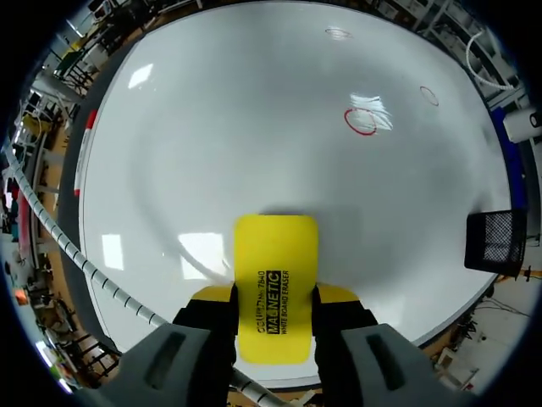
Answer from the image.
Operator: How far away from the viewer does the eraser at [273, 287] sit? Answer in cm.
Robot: 9.4 centimetres
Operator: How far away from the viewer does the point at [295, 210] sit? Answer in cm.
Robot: 12.9 centimetres
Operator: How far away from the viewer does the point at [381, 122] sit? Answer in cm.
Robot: 13.5 centimetres
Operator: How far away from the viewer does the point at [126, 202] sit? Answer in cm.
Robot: 13.0 centimetres
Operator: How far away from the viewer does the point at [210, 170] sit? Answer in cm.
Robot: 13.2 centimetres
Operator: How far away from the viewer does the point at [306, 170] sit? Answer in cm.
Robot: 13.1 centimetres
